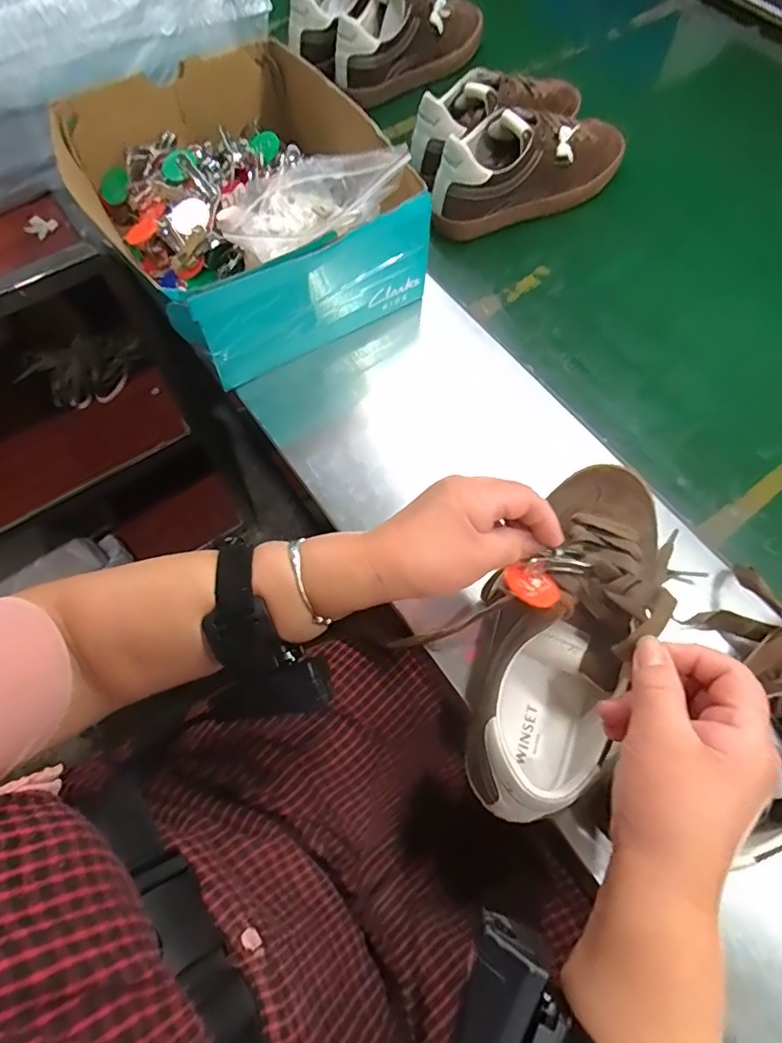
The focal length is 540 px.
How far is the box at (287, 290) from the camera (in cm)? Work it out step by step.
Edge pixels: (130, 78), (338, 339)
True size ≈ 31.2 cm
Size in the image = √((338 - 130)² + (339 - 78)²) = 334 px
Depth = focal length · true size / size in the image = 540 · 31.2 / 334 = 50.4 cm
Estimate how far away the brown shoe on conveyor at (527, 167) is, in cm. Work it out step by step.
Edge pixels: (431, 197), (624, 136)
True size ≈ 23.1 cm
Size in the image = √((624 - 431)² + (197 - 136)²) = 202 px
Depth = focal length · true size / size in the image = 540 · 23.1 / 202 = 61.8 cm
